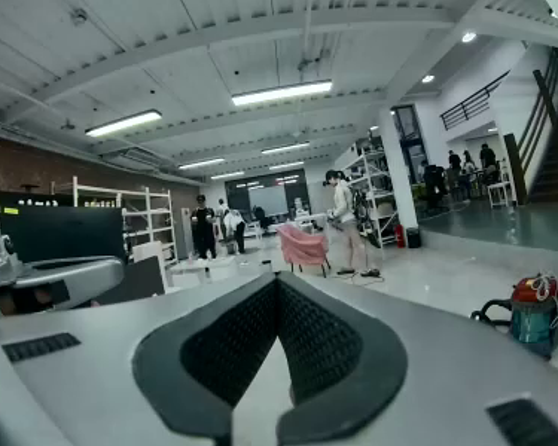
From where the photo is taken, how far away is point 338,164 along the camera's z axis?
16.675 ft

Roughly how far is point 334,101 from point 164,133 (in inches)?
124.65

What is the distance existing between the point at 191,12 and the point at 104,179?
13.467 ft

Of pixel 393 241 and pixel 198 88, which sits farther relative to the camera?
pixel 393 241

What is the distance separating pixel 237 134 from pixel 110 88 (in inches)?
104.46

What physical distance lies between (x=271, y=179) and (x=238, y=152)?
1.010 meters

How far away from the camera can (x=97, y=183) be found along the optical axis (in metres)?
3.796

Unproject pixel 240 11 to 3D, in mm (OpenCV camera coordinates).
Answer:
(-347, -1778, 1340)

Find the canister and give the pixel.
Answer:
(533, 318)

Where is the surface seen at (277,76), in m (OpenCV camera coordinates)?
(-0.021, -1.935, 2.545)

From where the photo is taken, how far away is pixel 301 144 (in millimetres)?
4686

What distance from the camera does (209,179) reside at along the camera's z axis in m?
5.231

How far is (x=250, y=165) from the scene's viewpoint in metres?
4.945

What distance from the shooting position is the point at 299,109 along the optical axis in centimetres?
347.3

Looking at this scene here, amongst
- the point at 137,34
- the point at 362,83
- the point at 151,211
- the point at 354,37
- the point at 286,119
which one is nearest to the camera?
the point at 137,34

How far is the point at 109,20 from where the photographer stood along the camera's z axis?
108.4cm

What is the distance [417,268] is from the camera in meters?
2.905

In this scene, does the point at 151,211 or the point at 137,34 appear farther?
the point at 151,211
